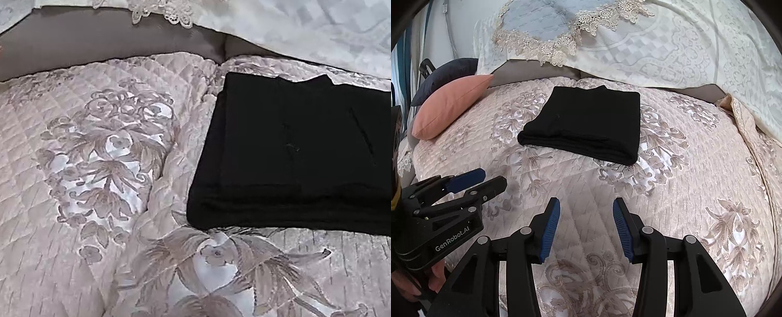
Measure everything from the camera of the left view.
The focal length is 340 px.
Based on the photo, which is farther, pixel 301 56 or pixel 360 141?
pixel 301 56

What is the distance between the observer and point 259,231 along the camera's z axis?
0.21 m

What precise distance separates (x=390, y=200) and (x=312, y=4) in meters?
0.36

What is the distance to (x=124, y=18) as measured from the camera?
51.0cm

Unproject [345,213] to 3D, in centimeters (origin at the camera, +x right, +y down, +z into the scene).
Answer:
(9.4, 3.3, 19.9)

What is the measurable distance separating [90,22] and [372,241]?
52.1cm

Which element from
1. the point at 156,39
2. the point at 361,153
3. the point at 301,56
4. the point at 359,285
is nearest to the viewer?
the point at 359,285

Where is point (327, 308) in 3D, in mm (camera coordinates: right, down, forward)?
(68, 78, 157)

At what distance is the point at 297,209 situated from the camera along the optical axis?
0.674 feet

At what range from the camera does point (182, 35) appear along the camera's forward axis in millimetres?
522

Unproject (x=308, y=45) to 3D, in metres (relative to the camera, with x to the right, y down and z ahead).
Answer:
(0.152, -0.173, 0.466)

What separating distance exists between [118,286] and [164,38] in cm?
41.8

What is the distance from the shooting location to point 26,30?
0.55 m

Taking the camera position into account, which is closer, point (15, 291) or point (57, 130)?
point (15, 291)

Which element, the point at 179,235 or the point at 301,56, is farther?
the point at 301,56

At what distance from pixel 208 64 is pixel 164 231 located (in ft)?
1.19

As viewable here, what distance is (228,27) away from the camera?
19.84 inches

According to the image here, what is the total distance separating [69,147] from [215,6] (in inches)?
12.09

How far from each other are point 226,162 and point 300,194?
0.186 ft

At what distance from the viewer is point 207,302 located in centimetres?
17.3

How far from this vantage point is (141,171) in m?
0.32

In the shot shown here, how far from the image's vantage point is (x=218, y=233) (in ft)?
0.71

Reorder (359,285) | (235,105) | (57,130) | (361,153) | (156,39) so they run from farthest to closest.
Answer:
(156,39) → (57,130) → (235,105) → (361,153) → (359,285)
